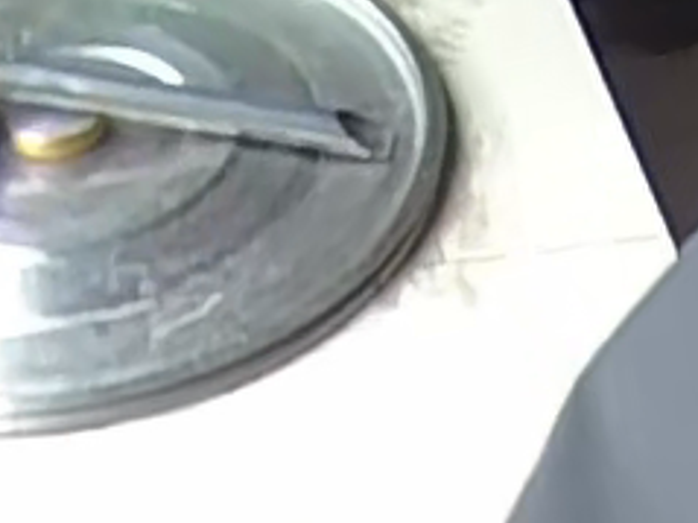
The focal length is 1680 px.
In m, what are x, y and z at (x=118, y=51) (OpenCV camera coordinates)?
(-0.147, -0.134, 1.063)

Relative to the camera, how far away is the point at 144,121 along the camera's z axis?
3.202 ft

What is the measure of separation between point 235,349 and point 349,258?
3.59 inches

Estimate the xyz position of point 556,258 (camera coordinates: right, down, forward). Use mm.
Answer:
(112, -2, 914)

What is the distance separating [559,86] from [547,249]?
0.14 metres

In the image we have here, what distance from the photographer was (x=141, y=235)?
0.92 metres

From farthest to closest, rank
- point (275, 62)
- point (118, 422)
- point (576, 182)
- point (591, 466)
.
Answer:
point (275, 62), point (576, 182), point (118, 422), point (591, 466)

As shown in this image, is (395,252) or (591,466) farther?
(395,252)

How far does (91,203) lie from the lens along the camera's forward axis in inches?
37.42

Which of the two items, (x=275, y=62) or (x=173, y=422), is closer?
(x=173, y=422)

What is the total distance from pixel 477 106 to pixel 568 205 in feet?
0.36

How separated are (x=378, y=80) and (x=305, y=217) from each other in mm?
131

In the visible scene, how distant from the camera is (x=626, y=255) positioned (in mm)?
909

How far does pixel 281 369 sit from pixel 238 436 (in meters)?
0.04

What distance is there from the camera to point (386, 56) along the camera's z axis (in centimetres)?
104.8

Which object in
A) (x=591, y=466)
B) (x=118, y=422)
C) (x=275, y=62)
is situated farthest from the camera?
(x=275, y=62)

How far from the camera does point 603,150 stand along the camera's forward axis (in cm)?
95.6

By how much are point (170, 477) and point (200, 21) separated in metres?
0.34

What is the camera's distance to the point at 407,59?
1041 millimetres

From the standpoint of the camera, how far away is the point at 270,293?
900 millimetres

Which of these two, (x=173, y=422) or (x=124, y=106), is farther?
(x=124, y=106)

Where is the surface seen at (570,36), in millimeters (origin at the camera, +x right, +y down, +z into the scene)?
(138, -141, 1056)

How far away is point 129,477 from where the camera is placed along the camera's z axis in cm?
86.1
